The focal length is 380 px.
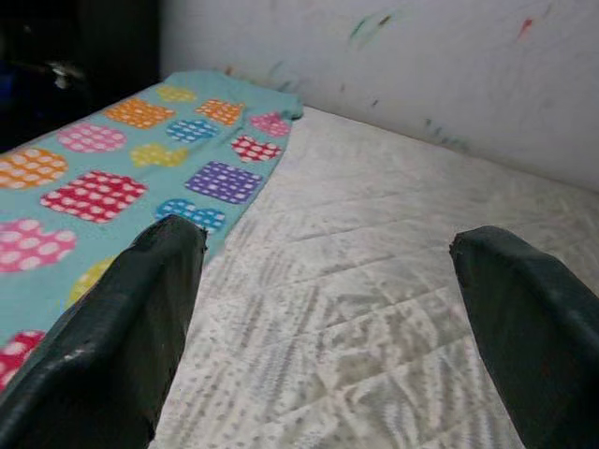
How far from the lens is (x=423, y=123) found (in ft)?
4.03

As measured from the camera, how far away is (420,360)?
1.752 feet

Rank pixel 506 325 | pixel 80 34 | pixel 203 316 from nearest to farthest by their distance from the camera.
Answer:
pixel 506 325 < pixel 203 316 < pixel 80 34

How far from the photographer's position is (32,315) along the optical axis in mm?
473

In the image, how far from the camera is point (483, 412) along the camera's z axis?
1.599 feet

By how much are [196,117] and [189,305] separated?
3.231 feet

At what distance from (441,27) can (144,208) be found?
95.4cm

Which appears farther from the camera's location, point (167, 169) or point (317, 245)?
point (167, 169)

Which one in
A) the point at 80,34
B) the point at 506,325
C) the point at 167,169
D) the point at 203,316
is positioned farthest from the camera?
the point at 80,34

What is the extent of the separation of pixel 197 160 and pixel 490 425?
27.92 inches

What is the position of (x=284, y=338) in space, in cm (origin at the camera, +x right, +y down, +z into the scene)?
(-2.3, 16.0, 52.0)

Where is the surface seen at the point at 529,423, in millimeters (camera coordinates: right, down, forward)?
(44, 39, 73)

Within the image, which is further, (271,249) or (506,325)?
(271,249)

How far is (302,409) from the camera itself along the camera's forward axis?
0.45 meters

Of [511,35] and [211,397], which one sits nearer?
[211,397]

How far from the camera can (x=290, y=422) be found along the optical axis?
431 mm

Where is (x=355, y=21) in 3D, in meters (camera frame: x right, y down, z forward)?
(0.163, -0.600, 1.136)

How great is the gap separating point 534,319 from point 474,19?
1.22 meters

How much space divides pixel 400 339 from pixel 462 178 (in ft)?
2.16

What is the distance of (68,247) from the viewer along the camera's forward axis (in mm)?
572

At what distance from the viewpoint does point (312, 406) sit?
1.478ft

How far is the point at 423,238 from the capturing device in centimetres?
78.3

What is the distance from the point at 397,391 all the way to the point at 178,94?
0.96 meters
